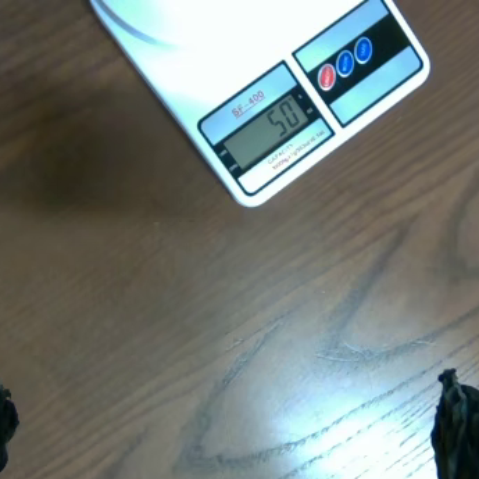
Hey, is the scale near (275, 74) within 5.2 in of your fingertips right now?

nope

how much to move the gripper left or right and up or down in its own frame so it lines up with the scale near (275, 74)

right: 1.2 in; up: 1.9 in

